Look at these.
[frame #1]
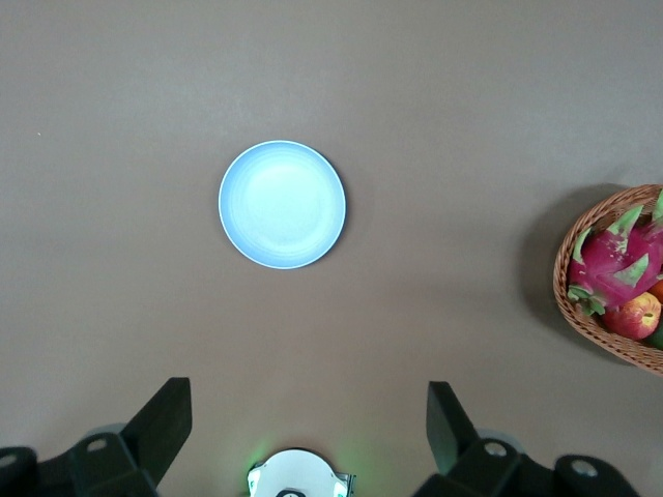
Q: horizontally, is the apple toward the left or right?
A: right
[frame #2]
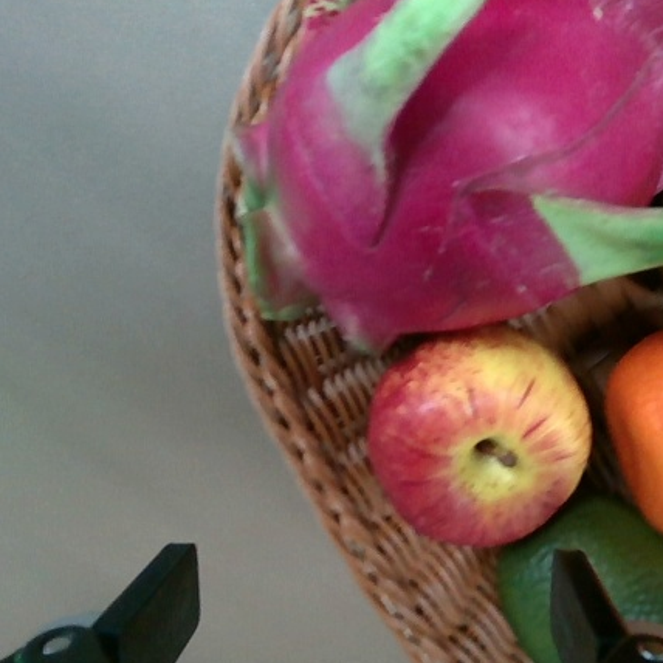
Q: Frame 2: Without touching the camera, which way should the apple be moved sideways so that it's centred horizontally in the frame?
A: left
